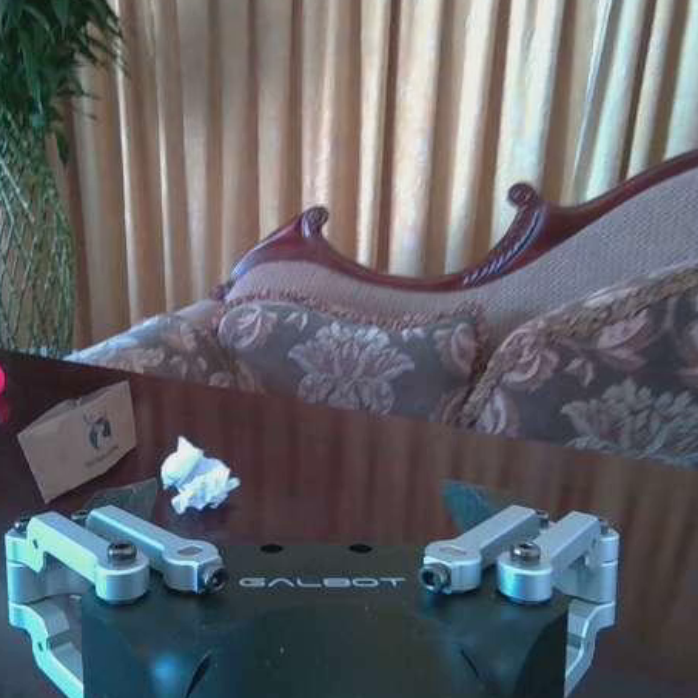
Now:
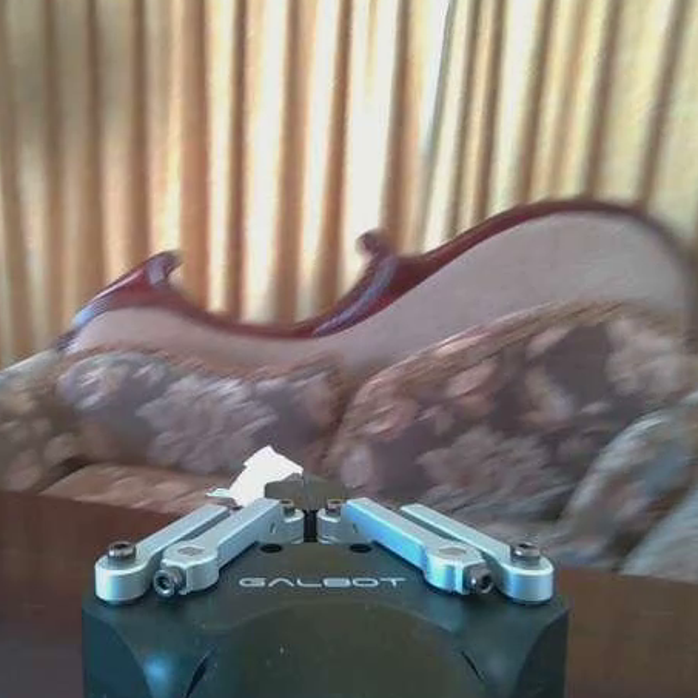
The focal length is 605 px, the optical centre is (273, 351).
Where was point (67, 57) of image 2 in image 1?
[228, 26]
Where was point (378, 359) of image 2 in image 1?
[524, 311]
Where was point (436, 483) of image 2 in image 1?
[581, 433]
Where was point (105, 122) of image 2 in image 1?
[262, 86]
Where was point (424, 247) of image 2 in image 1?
[584, 197]
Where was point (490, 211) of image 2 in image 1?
[664, 156]
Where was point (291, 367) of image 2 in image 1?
[435, 317]
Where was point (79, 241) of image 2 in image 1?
[236, 200]
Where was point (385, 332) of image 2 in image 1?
[534, 284]
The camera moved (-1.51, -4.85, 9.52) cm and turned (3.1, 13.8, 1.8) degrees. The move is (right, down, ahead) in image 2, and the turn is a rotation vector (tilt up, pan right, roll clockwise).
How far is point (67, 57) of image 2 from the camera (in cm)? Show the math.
Match in image 1: (228, 26)
Lens distortion: small
Without the rotation = (228, 26) rotated by (-3.1, -13.8, -1.8) degrees = (69, 56)
Parallax in x = 69 − 67 = 2 px, too small to triangulate
Estimated depth ≈ 210.3 cm
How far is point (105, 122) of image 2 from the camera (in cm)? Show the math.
Match in image 1: (262, 86)
Lens distortion: small
Without the rotation = (262, 86) rotated by (-3.1, -13.8, -1.8) degrees = (107, 118)
Parallax in y = 118 − 122 = -4 px, too small to triangulate
Estimated depth ≈ 214.3 cm
